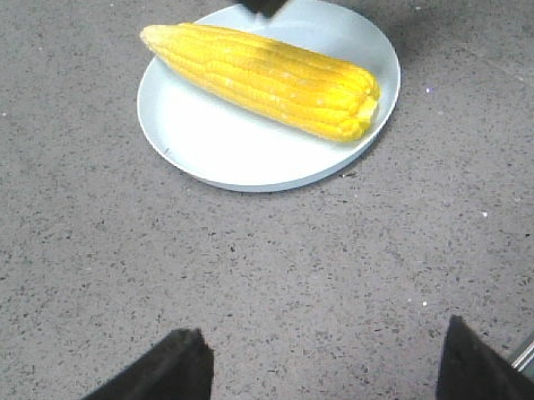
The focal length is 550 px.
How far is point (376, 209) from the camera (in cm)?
34.6
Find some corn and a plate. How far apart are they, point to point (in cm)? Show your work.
Corn: pixel (320, 94), depth ≈ 34.5 cm
Plate: pixel (235, 149), depth ≈ 37.8 cm
Difference in the image plane ≈ 6.5 cm
Depth difference = 37.8 - 34.5 = 3.3 cm
Distance = √(difference in the image plane² + depth difference²) = √(6.5² + 3.3²) = 7.3 cm
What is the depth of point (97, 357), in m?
0.310
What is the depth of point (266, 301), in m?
0.320
